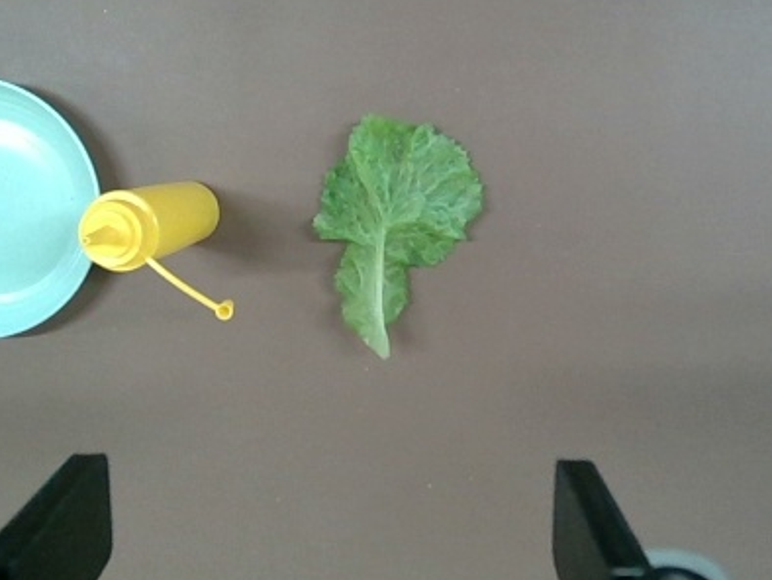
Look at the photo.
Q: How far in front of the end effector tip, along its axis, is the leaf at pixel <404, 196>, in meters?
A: About 0.394 m along the axis.
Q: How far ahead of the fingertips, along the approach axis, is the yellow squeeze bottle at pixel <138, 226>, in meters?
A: Roughly 0.275 m.
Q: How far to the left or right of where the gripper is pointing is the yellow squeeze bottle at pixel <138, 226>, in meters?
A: Looks like 0.131 m to the left.
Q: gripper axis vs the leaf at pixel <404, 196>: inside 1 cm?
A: no
